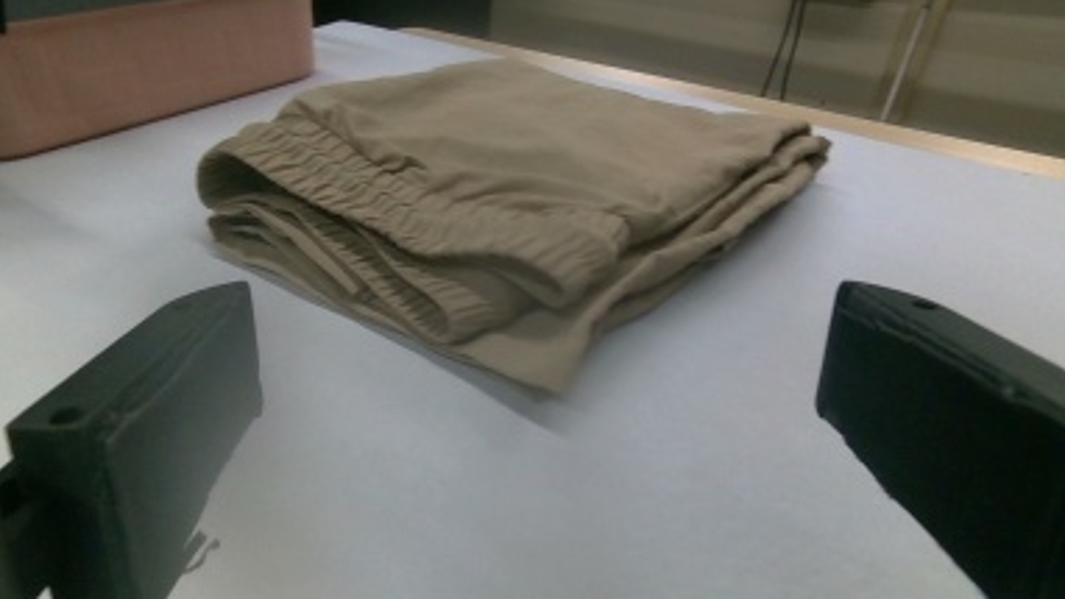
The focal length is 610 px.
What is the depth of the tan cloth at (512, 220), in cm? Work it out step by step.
True size ~ 21.1 cm
Edge pixels: (207, 155), (698, 261)
Size in the image = sqrt((698 - 207)**2 + (261 - 155)**2) = 502 px
Distance from the camera = focal length * true size / size in the image = 610 * 21.1 / 502 = 25.6 cm
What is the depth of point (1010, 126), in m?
1.204
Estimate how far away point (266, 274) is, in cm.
26.2
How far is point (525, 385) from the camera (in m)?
0.207
